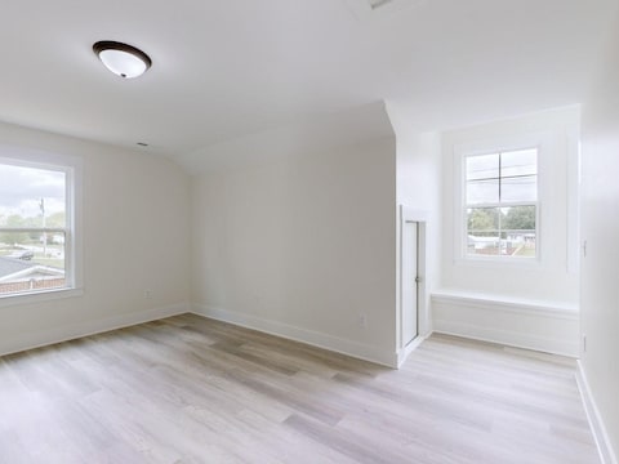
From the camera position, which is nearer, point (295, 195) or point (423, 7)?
point (423, 7)

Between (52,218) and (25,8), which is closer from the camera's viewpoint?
(25,8)

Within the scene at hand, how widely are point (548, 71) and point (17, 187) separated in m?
5.24

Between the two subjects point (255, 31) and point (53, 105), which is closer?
point (255, 31)

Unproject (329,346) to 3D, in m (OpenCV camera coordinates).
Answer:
(0.22, 1.26, 3.63)

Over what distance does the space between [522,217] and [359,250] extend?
2.28 metres

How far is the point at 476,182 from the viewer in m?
4.42

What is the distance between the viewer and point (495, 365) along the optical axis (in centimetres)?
318

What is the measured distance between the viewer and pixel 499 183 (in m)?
4.28

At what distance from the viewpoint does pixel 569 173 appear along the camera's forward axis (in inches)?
150

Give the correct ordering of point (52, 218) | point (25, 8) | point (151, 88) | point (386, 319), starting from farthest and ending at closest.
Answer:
1. point (52, 218)
2. point (386, 319)
3. point (151, 88)
4. point (25, 8)

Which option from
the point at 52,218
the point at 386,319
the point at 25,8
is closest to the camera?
the point at 25,8

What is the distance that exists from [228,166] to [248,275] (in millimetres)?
1550

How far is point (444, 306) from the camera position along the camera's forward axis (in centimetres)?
414

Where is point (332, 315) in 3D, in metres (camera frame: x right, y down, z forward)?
(0.25, 0.93, 3.65)

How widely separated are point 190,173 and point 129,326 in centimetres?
241

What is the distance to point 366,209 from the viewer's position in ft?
11.1

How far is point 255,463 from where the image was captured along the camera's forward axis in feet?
6.25

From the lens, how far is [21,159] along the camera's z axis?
361 cm

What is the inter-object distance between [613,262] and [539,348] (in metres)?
2.28

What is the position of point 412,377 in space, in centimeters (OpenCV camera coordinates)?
(92, 131, 296)

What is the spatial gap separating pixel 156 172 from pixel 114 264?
57.5 inches

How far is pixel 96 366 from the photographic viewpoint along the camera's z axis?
314cm
